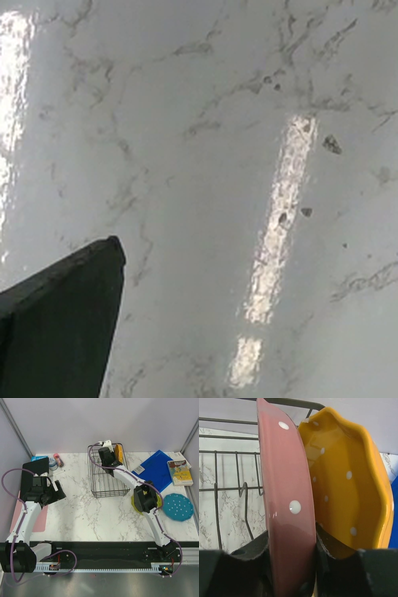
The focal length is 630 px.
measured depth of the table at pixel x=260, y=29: 0.266 meters
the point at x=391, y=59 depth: 0.277 meters
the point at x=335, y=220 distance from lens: 0.296 meters
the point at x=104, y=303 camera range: 0.140 meters
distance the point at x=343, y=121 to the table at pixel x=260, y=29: 0.057 meters
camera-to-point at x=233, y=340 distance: 0.306 meters
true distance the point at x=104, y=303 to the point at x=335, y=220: 0.178 meters
